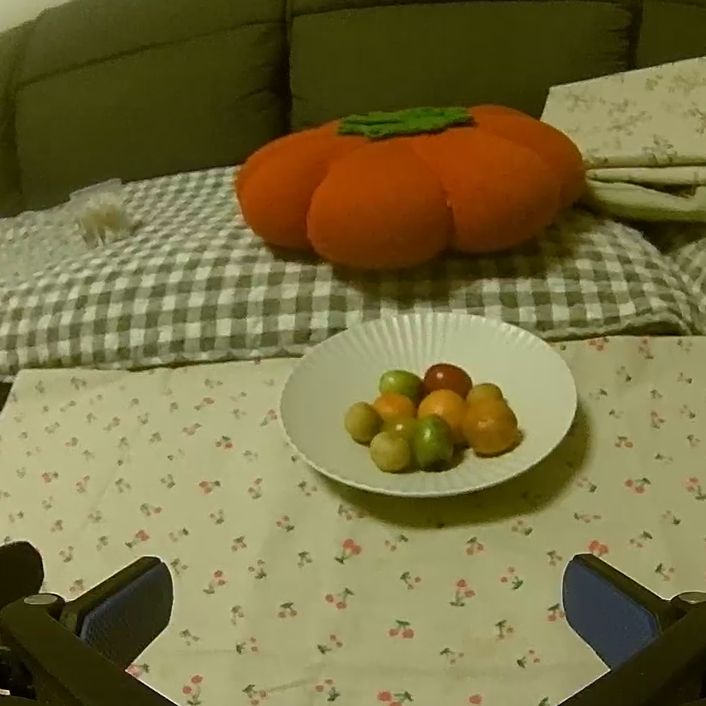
### Is the orange fruit @ x=489, y=422 less than 20 millimetres wide from edge to edge? Reply YES or NO.
NO.

### Which way across the photo must the white ribbed bowl @ x=337, y=374 be dragged so that it reaches the orange fruit @ x=489, y=422? Answer right or left.
right

### is the orange fruit @ x=489, y=422 down or up from the orange pumpkin-shaped cushion @ x=398, y=187 in the frame
down

### The orange pumpkin-shaped cushion @ x=398, y=187 needs to end up where the white ribbed bowl @ x=337, y=374 is; how far left/right, up/down and forward/back should it go by the camera's axes? [millimetres] Positive means right and up and forward.
-50, -166, -22

